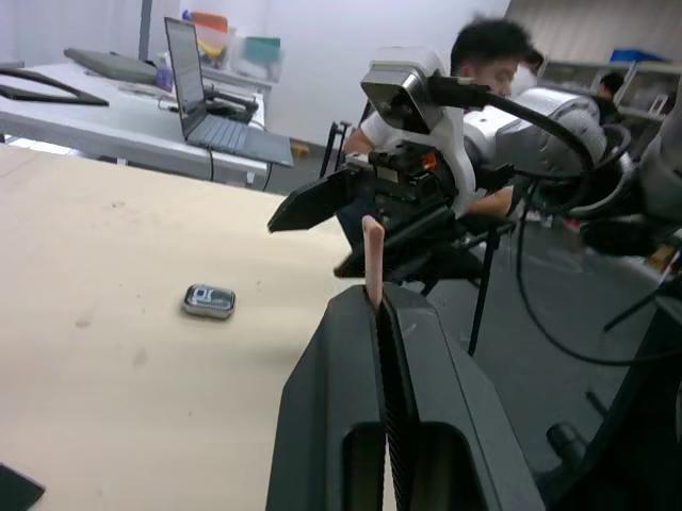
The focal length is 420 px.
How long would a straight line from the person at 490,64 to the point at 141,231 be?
Around 797mm, point to point.
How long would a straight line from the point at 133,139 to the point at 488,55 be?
Around 744mm, point to point.
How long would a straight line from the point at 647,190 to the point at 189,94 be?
Around 844mm, point to point.
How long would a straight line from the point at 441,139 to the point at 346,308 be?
Around 202mm, point to point.
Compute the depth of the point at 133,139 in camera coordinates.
About 792mm.
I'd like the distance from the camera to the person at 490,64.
Somewhere near 890mm.
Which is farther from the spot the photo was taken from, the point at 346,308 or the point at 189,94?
The farther one is the point at 189,94.
